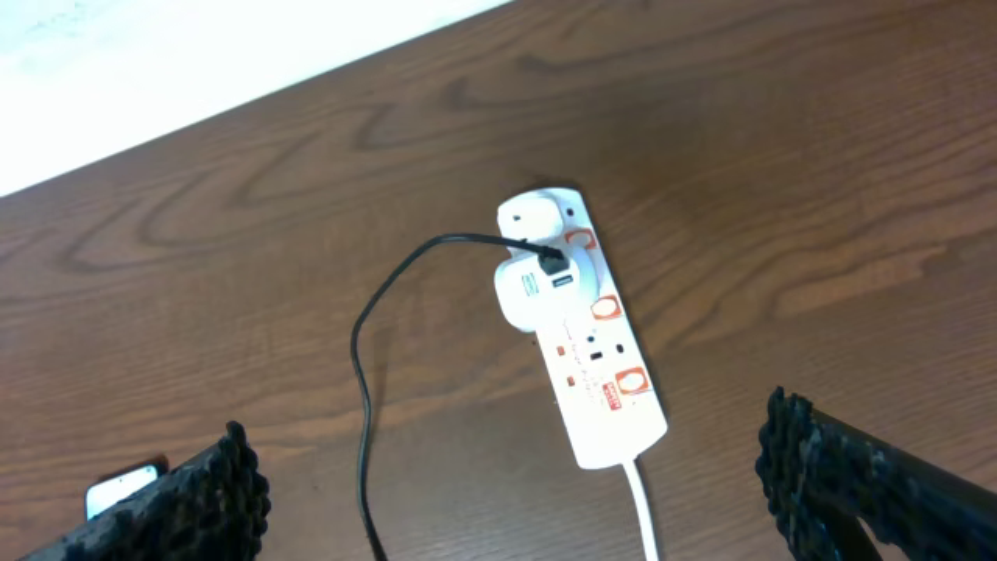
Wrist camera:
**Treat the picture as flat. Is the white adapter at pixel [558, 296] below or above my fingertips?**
above

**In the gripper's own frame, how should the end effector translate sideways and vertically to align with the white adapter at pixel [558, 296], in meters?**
right 0.041 m, down 0.080 m

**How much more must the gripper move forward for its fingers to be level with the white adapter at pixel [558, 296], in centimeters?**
22.9 cm

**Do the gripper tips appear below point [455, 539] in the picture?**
no

